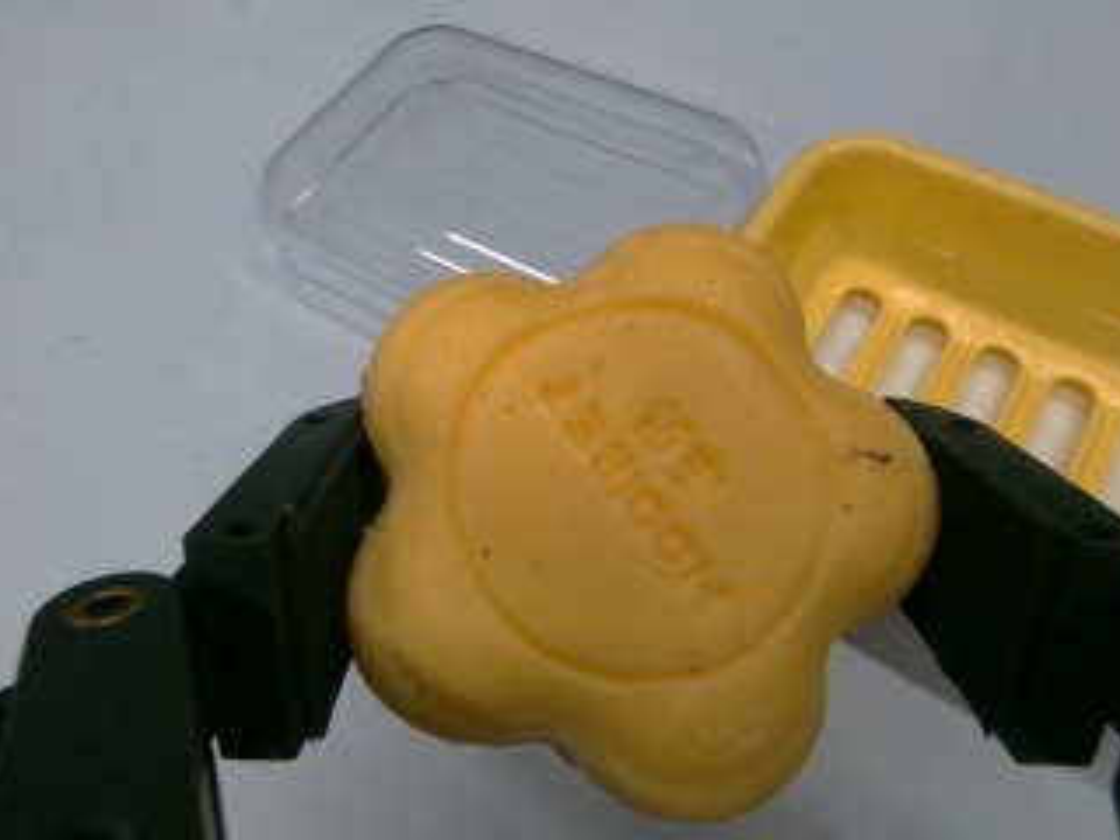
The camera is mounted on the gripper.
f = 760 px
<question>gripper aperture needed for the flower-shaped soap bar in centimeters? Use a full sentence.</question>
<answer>The span of the flower-shaped soap bar from edge to edge is 5.7 cm.</answer>
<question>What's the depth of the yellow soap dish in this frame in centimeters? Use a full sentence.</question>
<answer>Measured from the camera, the yellow soap dish is 18.6 cm away.</answer>
